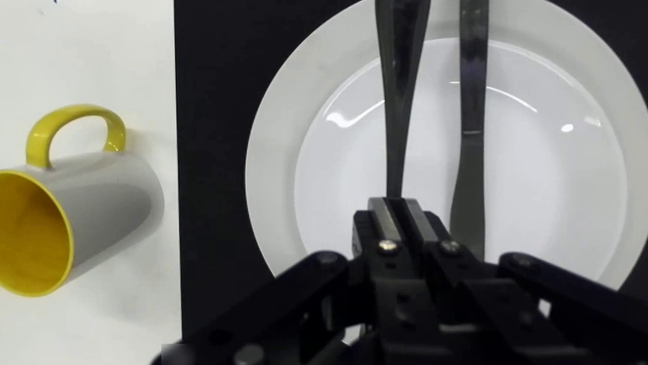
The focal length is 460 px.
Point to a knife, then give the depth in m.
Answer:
[473, 76], 0.259 m

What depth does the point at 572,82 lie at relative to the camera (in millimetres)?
257

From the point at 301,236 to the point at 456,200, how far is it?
10.4cm

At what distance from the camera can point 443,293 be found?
0.394 ft

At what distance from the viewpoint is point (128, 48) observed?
342 millimetres

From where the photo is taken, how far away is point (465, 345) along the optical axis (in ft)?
0.31

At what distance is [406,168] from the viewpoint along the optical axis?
0.30 meters

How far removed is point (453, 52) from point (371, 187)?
97 mm

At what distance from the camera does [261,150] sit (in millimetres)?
307

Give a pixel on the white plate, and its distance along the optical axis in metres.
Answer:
(291, 107), 0.298 metres

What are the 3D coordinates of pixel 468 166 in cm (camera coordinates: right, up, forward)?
(8.6, 1.0, 27.6)

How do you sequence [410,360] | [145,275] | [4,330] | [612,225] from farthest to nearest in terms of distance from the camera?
[4,330] → [145,275] → [612,225] → [410,360]

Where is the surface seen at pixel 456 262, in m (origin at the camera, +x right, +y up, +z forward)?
(0.036, -0.022, 0.125)

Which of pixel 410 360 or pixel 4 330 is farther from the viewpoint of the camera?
pixel 4 330

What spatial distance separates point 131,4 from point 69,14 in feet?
0.18

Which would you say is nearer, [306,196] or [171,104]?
[306,196]

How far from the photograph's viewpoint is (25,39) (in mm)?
361

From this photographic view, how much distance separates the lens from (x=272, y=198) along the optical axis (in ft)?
1.02

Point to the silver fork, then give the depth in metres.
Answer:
(401, 62), 0.177 metres

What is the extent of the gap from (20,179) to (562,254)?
0.35 meters
